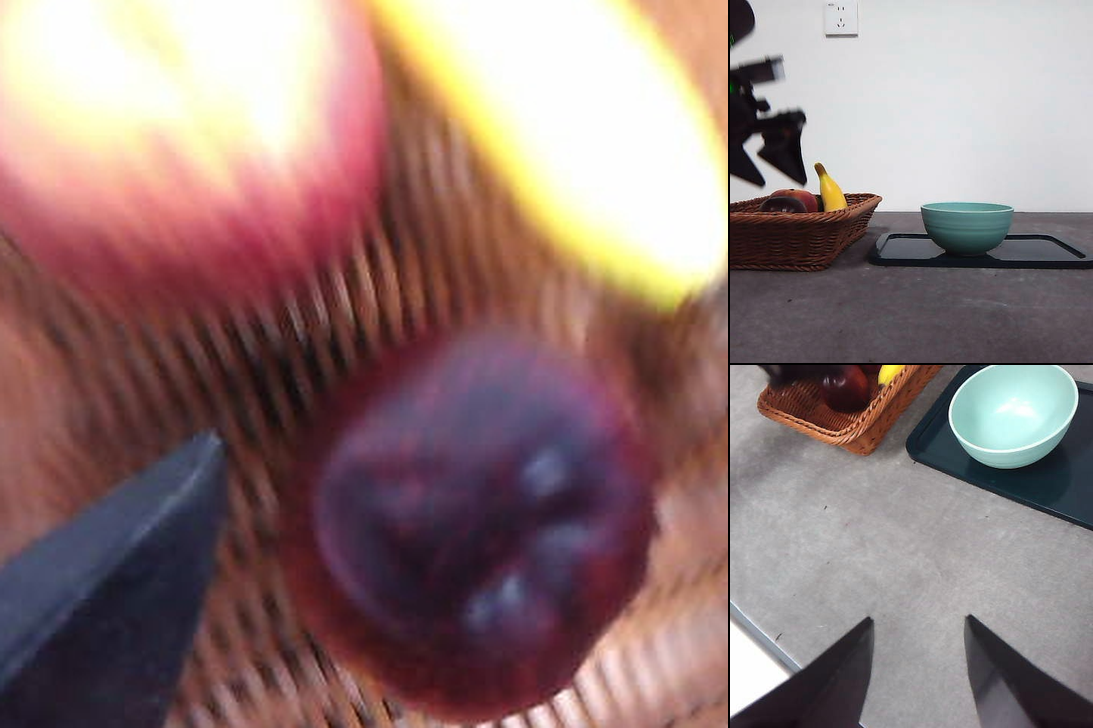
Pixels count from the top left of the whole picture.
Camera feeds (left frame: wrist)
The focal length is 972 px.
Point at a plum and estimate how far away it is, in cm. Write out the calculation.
Location: (482, 545)
Endpoints: (356, 670), (586, 362)
Apparent size = sqrt((586 - 356)^2 + (670 - 362)^2) = 384 px
True size ≈ 5.7 cm
Depth = focal length * true size / apparent size = 972 * 5.7 / 384 = 14.4 cm
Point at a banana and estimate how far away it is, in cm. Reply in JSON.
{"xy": [490, 5], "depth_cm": 18.7}
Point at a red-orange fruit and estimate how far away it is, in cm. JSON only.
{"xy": [155, 82], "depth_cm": 15.0}
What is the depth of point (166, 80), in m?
0.15
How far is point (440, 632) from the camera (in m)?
0.14
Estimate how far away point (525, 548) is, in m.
0.14
